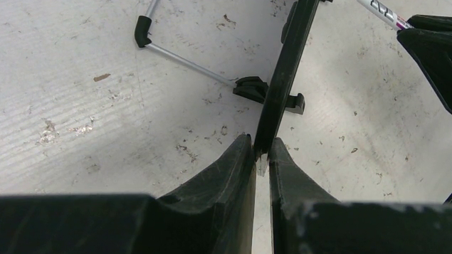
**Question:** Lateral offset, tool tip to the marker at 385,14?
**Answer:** Right: 3.9 in

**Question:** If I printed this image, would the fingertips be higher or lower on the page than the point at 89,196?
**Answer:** Higher

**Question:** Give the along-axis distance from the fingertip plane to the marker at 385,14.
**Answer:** Approximately 5.6 in

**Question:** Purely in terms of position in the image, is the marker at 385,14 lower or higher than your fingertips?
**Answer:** Higher

